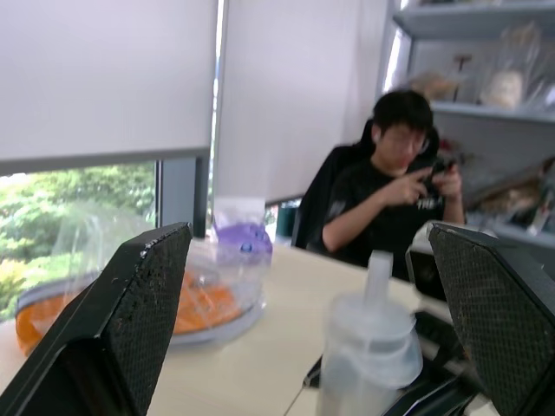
Q1. the spot at pixel (x=179, y=66) vs the spot at pixel (x=391, y=172), which is further away
Answer in JSON.
A1. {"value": "spot at pixel (x=391, y=172)"}

Q2. Find the distance between the person and the camera. (Unit: cm) Answer in JSON.
A2. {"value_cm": 96.5}

Q3. How far does the camera sit from the spot at pixel (x=439, y=361) (cm)? Answer in JSON.
A3. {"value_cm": 17.7}

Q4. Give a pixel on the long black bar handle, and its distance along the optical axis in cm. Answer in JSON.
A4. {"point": null, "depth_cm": null}

